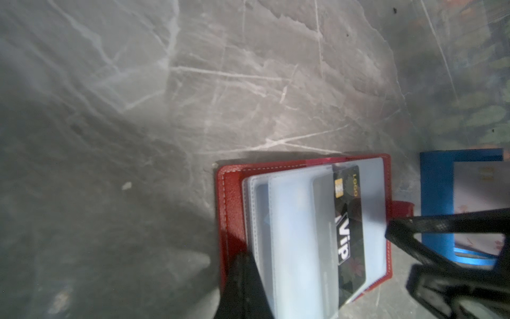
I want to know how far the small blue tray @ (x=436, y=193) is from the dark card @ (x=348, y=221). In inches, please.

5.8in

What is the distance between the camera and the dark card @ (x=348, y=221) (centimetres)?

12.3cm

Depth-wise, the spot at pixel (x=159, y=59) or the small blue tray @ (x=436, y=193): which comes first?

The spot at pixel (x=159, y=59)

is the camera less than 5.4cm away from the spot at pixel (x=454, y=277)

No

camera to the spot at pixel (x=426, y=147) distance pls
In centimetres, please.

19.7cm

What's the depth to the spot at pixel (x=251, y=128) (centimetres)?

9.9cm

